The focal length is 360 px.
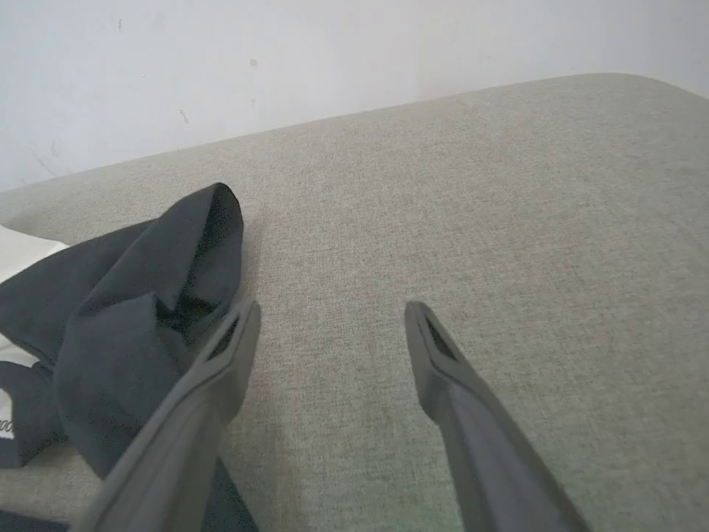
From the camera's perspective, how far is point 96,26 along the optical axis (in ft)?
1.400

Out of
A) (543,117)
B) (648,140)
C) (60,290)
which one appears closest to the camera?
(60,290)

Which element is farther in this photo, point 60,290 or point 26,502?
point 60,290

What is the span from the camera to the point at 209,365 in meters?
0.080

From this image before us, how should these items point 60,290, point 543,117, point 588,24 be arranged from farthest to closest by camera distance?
point 588,24, point 543,117, point 60,290

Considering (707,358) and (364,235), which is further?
(364,235)

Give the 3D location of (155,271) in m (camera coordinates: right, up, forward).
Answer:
(-0.092, -0.003, 0.164)

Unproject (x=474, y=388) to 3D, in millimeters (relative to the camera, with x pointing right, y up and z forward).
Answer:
(24, -25, 76)

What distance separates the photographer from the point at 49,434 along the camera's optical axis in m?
0.139

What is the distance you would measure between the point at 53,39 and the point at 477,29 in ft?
1.774

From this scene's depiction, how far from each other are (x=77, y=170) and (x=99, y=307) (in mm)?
560

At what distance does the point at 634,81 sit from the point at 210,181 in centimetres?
39.9

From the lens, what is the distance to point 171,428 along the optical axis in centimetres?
6.7

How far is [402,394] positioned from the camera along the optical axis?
0.461ft

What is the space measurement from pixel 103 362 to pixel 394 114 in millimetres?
311

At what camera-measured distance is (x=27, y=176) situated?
55.9cm

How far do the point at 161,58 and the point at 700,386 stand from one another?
58.7 cm

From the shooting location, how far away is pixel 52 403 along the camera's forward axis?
5.70 inches

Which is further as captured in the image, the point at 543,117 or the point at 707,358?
the point at 543,117

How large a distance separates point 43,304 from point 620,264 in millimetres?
268

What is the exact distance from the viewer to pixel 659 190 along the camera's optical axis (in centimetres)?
20.6

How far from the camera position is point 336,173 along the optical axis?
0.860ft

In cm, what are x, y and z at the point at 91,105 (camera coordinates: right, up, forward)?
(-37.5, 22.9, 49.1)
